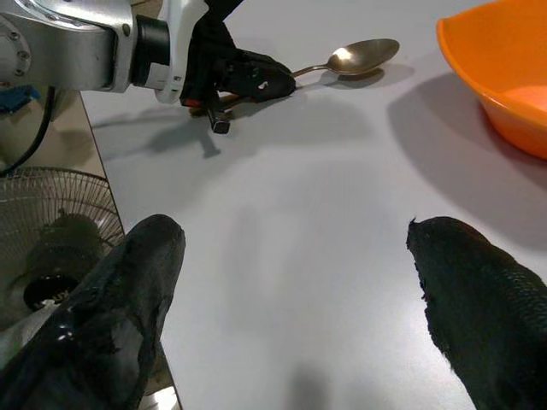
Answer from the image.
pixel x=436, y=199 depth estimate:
22 cm
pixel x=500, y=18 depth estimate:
26 cm
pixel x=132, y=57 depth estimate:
23 cm
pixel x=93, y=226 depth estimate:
67 cm
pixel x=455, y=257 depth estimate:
8 cm
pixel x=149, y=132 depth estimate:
28 cm
